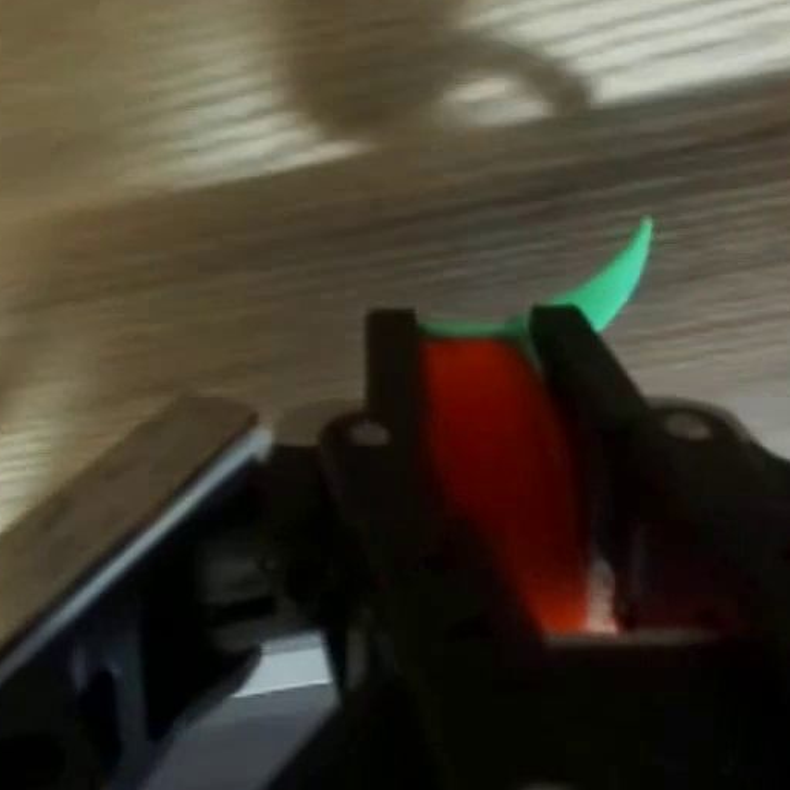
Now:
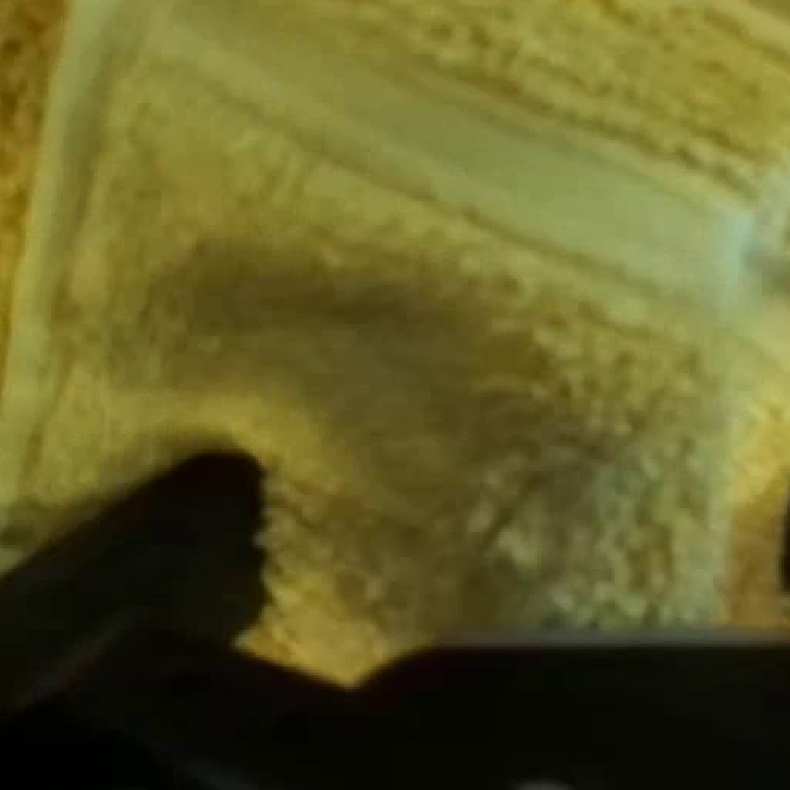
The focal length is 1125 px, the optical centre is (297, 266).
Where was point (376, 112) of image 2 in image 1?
out of view
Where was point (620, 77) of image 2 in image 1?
out of view
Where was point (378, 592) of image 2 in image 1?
out of view
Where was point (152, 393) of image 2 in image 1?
out of view
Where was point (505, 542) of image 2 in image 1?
out of view
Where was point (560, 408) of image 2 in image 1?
out of view
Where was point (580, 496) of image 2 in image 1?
out of view
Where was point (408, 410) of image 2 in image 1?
out of view
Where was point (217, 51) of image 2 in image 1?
out of view
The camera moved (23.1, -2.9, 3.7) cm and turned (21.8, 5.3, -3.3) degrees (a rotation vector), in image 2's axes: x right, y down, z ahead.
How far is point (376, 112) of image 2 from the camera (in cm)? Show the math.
In image 1: out of view, so can't triangulate
Depth by eye ~ 12.0 cm
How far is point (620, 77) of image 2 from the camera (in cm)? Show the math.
In image 1: out of view, so can't triangulate
Depth by eye ~ 11.9 cm
